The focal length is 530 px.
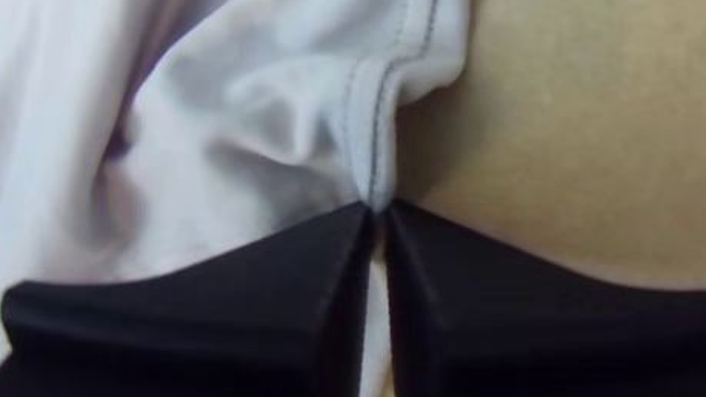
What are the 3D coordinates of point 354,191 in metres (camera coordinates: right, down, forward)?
(0.000, -0.001, 0.114)

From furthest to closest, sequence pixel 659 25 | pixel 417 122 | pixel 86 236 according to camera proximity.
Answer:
1. pixel 86 236
2. pixel 417 122
3. pixel 659 25

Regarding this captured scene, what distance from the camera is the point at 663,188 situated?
0.322 ft

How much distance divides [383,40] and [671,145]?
65 mm

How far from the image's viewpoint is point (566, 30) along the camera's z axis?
10.0 centimetres

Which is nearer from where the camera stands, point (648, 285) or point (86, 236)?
point (648, 285)

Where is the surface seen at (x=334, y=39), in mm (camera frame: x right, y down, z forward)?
(-4, -34, 110)

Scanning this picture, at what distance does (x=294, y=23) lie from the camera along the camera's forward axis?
11.3 centimetres

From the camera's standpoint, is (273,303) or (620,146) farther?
(620,146)

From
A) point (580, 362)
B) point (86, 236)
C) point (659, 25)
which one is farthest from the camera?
point (86, 236)

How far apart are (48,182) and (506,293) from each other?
5.81 inches

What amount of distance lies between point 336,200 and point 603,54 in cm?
6.6

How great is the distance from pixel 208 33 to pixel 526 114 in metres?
0.08

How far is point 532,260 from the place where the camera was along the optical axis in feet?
0.21

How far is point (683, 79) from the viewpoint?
0.09m

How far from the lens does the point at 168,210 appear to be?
14.0 centimetres

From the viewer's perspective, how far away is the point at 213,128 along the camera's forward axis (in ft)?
0.40

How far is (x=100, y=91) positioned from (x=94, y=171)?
0.03 meters

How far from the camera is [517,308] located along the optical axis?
49 mm

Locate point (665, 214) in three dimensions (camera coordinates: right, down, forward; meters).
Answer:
(0.066, 0.007, 0.099)

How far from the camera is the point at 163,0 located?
0.13 metres

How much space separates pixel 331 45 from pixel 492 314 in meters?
0.08

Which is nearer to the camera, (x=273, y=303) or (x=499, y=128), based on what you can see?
(x=273, y=303)
